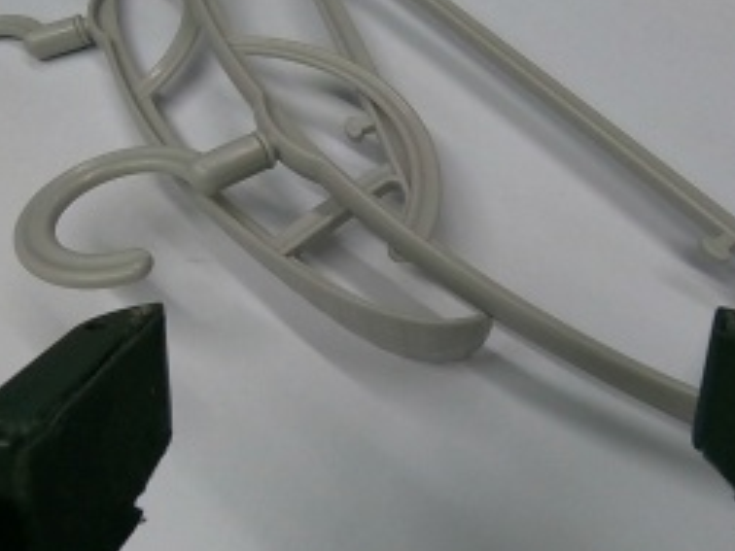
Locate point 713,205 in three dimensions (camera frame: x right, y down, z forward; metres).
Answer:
(0.123, -0.025, 0.225)

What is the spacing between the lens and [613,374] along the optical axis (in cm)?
18.9

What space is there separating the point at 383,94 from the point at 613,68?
0.102m

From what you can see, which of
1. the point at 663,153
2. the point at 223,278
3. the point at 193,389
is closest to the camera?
the point at 193,389

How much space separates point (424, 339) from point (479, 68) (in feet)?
0.464

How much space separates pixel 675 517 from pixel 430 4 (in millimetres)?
234

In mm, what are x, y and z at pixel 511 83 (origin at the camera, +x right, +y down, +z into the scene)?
(61, -81, 267)

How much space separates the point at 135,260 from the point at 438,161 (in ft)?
0.381

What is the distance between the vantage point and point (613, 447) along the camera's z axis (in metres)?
0.181

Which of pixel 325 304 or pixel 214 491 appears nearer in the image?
pixel 214 491

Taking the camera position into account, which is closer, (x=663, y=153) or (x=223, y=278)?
(x=223, y=278)

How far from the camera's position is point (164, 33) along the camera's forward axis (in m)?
0.294

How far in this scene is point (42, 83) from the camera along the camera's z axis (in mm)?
280

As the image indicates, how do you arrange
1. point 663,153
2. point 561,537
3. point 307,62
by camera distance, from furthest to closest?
1. point 307,62
2. point 663,153
3. point 561,537

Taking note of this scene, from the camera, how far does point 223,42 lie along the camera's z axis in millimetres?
277

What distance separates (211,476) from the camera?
7.18 inches

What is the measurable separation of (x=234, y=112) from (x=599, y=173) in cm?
14.7

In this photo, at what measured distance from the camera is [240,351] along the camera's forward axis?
20.4 cm

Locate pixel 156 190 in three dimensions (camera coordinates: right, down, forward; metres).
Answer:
(-0.081, -0.032, 0.243)

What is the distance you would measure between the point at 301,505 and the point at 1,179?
0.178 metres

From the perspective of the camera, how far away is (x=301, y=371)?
0.653ft

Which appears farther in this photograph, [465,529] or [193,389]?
[193,389]

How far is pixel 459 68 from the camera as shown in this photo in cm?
27.3
